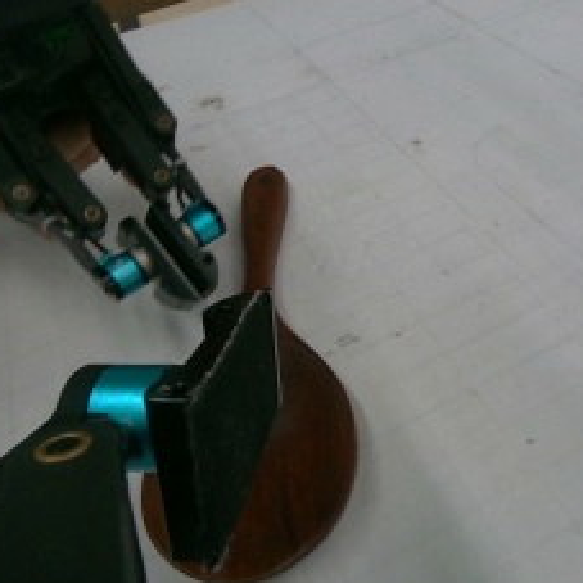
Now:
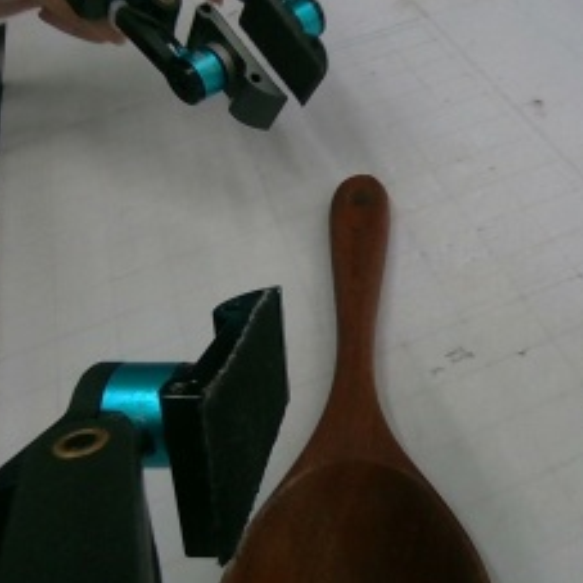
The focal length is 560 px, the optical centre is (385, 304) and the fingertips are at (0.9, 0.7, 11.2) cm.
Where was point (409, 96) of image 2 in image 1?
[312, 144]
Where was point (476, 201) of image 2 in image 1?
[364, 222]
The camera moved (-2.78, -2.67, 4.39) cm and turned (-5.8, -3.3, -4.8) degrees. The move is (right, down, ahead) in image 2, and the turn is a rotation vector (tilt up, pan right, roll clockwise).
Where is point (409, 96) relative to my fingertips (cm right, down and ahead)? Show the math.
Same point in image 1: (312, 144)
Lens distortion: small
With the camera's turn undone = (312, 144) rotated by (5.8, 3.3, 4.8) degrees = (359, 77)
Parallax in x = 359 - 409 = -50 px
Pixels from centre = 359 - 385 = -26 px
Depth = (focal length · move right - pixels from centre · move ahead) / parallax = (560 · (-2.78) - (-26) · 4.39) / (-50) = (-1556.8 - (-114.14)) / (-50) = -1442.66 / (-50) = 28.9 cm
Right of the camera = (x - centre x) · depth / focal length = (409 - 385) · 28.9 / 560 = 1.2 cm
Down from the camera = (y - centre y) · depth / focal length = (96 - 304) · 28.9 / 560 = -10.7 cm
From the fingertips = (right, down, depth) - fingertips = (1.2, -10.7, 28.9) - (0.9, 0.7, 11.2) = (0.3, -11.4, 17.7) cm
If I closed now, would that point be between the fingertips? no
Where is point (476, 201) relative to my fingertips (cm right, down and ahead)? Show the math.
Same point in image 1: (364, 222)
Lens distortion: small
With the camera's turn undone = (364, 222) rotated by (5.8, 3.3, 4.8) degrees = (406, 163)
Parallax in x = 406 - 476 = -70 px
Pixels from centre = 406 - 385 = 21 px
Depth = (focal length · move right - pixels from centre · move ahead) / parallax = (560 · (-2.78) - 21 · 4.39) / (-70) = (-1556.8 - 92.19) / (-70) = -1648.99 / (-70) = 23.6 cm
Right of the camera = (x - centre x) · depth / focal length = (476 - 385) · 23.6 / 560 = 3.8 cm
Down from the camera = (y - centre y) · depth / focal length = (201 - 304) · 23.6 / 560 = -4.3 cm
From the fingertips = (right, down, depth) - fingertips = (3.8, -4.3, 23.6) - (0.9, 0.7, 11.2) = (2.9, -5.0, 12.4) cm
If I closed now, would that point be between the fingertips? no
